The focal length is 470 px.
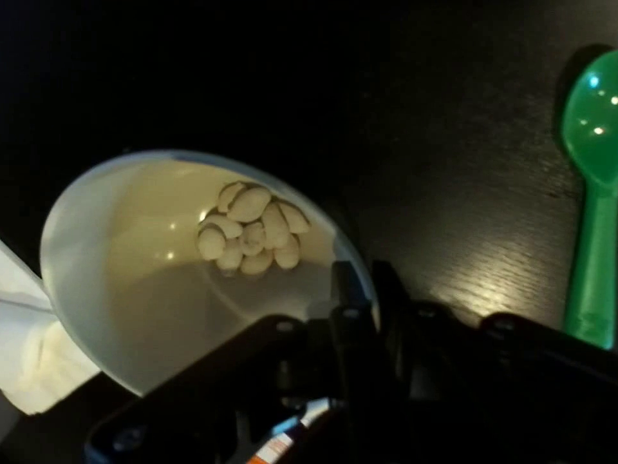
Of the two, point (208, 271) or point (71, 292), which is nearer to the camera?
point (71, 292)

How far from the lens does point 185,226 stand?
21.5cm

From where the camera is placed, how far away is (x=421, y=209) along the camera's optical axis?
0.258 m

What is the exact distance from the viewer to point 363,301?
13.5 cm

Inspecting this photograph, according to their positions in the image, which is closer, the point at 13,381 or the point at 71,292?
the point at 71,292

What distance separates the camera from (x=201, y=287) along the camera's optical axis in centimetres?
22.4

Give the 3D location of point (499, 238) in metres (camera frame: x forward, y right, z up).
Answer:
(0.254, 0.099, -0.003)

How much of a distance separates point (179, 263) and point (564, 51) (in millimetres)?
192

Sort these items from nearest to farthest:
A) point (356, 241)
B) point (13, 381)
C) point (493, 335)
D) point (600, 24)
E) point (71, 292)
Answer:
point (493, 335)
point (71, 292)
point (600, 24)
point (356, 241)
point (13, 381)

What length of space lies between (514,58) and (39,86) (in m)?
0.270

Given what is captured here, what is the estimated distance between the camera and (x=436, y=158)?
0.243 meters

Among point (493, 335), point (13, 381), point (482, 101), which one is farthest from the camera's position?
point (13, 381)

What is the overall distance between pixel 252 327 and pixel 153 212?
0.328ft

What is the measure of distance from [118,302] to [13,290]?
0.237m

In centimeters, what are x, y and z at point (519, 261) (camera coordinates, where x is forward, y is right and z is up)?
(25.7, 11.1, -1.6)

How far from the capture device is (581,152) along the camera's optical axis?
0.220 metres

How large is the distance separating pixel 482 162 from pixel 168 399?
0.646 feet

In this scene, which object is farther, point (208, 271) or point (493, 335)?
point (208, 271)

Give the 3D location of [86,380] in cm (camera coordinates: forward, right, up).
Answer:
(41.0, -19.9, -13.3)

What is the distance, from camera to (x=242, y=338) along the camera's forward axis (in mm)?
114

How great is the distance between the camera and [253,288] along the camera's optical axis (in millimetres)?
229

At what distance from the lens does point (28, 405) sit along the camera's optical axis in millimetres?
447

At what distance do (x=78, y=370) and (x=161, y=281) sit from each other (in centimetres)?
25.3
